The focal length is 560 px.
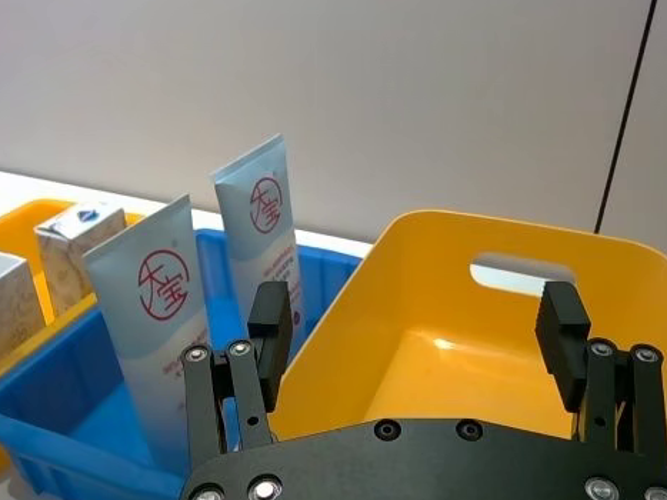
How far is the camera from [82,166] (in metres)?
0.709

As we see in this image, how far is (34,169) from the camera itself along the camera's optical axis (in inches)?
29.33

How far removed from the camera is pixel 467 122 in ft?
1.652

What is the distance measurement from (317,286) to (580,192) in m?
0.252

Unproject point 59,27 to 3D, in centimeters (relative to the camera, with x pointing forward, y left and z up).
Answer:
(62.0, 28.5, 23.1)

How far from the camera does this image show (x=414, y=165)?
1.774 feet

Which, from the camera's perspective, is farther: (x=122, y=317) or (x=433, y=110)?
(x=433, y=110)

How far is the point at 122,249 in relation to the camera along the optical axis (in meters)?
0.275

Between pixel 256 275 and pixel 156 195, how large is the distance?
0.366 meters

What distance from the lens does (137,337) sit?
29.8cm

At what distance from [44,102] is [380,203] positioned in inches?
16.21

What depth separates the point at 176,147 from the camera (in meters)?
0.641

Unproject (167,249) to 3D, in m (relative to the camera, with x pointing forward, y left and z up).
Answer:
(0.302, 0.086, 0.000)

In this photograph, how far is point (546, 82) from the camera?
0.463 metres

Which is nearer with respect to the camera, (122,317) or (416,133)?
(122,317)
